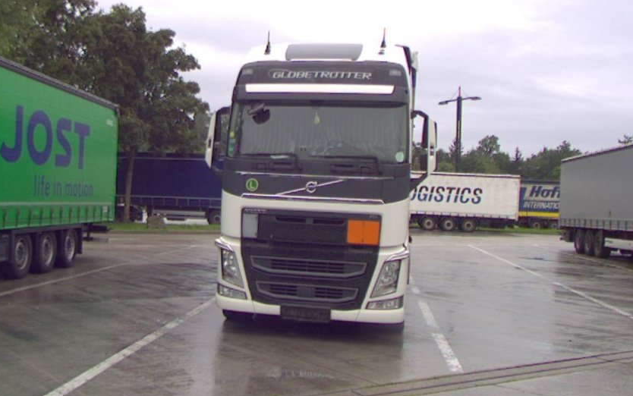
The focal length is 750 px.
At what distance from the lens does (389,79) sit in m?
9.60

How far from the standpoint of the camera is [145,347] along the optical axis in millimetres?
8125

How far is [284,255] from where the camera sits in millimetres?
9447

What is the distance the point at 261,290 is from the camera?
31.2 feet

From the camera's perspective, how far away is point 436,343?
31.4ft

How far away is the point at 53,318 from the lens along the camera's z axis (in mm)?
9661

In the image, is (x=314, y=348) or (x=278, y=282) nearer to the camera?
(x=314, y=348)

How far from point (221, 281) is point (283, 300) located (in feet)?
2.71

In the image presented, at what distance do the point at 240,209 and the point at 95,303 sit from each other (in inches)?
121

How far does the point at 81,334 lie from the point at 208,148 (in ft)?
9.47

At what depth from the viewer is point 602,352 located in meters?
9.99

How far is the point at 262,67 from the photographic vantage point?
9759mm

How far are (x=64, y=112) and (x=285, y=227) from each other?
816cm

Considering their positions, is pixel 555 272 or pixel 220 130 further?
pixel 555 272

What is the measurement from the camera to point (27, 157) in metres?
13.8

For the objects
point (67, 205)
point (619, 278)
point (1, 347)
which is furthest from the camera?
point (619, 278)

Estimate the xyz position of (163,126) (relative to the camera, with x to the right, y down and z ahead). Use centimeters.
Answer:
(-744, -337, 3613)

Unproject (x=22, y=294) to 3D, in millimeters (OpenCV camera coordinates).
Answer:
(-4708, 1496, 11476)

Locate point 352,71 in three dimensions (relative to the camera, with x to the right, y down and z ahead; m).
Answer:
(0.41, -1.51, 9.66)

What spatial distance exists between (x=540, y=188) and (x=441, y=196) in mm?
11835

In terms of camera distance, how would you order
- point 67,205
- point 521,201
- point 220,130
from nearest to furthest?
point 220,130 → point 67,205 → point 521,201

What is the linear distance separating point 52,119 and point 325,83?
7765 millimetres

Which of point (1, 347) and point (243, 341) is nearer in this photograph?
point (1, 347)
